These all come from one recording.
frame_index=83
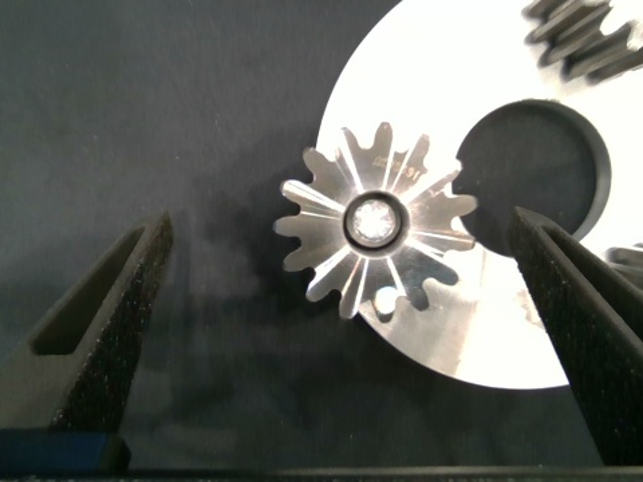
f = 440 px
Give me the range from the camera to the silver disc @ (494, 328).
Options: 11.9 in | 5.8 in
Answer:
5.8 in
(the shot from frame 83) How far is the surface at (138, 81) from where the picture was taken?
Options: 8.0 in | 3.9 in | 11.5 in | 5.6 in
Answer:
5.6 in
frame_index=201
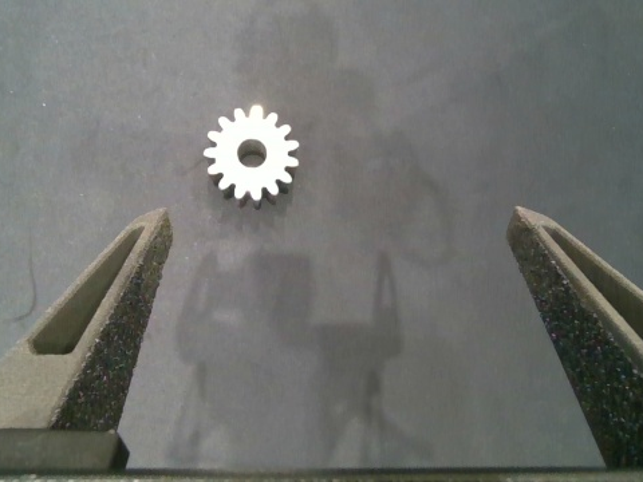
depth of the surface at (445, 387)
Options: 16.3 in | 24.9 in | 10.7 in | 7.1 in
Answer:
10.7 in
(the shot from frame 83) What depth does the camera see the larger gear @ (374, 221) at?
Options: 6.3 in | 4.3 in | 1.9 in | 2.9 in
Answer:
4.3 in
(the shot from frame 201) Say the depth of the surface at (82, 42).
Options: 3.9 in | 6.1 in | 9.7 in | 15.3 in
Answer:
9.7 in
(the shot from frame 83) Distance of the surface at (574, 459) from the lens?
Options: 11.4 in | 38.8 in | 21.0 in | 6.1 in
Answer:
6.1 in
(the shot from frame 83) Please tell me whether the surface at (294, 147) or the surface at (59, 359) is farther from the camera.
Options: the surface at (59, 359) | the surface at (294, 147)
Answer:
the surface at (294, 147)
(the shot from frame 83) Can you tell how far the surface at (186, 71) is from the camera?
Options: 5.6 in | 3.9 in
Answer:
5.6 in
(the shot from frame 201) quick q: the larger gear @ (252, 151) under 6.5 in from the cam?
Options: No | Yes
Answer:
No
